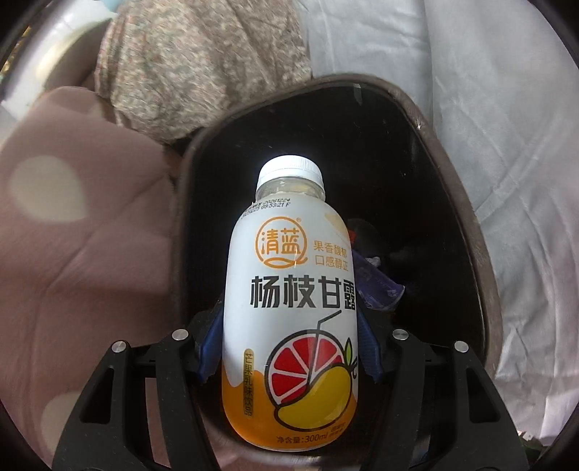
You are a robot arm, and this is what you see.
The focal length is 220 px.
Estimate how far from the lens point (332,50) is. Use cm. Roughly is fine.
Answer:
About 23 cm
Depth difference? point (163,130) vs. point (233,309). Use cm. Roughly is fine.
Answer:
About 45 cm
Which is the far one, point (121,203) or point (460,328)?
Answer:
Point (121,203)
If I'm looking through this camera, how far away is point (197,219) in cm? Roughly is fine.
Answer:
About 18 cm
